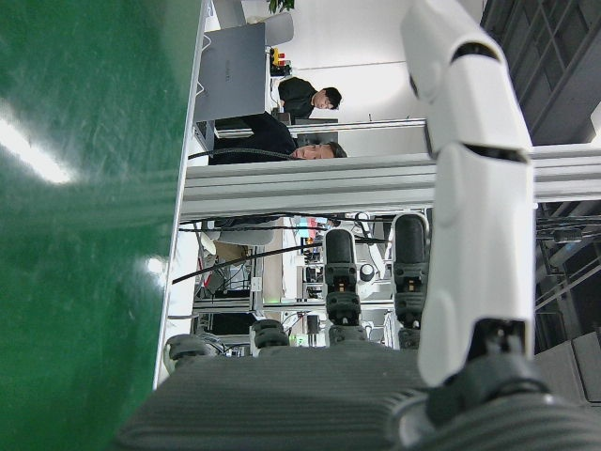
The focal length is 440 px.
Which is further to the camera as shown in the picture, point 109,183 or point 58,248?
point 109,183

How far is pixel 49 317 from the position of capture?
0.188 metres

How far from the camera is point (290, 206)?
523 millimetres

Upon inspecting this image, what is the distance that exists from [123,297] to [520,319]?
0.748 ft

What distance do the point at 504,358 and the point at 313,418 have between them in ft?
0.145

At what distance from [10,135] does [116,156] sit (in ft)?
0.284

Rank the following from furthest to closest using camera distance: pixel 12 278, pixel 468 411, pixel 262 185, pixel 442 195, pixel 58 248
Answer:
1. pixel 262 185
2. pixel 58 248
3. pixel 12 278
4. pixel 442 195
5. pixel 468 411

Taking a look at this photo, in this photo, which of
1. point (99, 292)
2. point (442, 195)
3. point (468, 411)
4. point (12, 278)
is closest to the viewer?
point (468, 411)

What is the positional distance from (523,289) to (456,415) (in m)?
0.029

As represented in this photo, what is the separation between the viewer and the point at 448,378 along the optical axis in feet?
0.300

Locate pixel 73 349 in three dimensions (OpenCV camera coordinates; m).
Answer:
(-0.108, 0.057, 0.206)

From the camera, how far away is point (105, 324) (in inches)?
9.29

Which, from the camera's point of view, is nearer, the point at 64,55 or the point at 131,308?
the point at 64,55

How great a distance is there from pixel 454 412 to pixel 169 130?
1.037 feet

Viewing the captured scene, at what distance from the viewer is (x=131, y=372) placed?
264mm

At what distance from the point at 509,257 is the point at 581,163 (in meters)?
0.517

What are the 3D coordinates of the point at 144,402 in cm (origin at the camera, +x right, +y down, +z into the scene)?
(-4.1, 4.5, 11.3)

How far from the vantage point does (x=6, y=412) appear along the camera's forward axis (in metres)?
0.162

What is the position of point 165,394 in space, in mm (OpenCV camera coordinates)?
(-36, 44, 116)

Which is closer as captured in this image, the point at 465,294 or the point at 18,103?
the point at 465,294

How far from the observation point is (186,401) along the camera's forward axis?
0.115 metres

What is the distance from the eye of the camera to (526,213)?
9.3 cm

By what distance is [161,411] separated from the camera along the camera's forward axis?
0.398ft
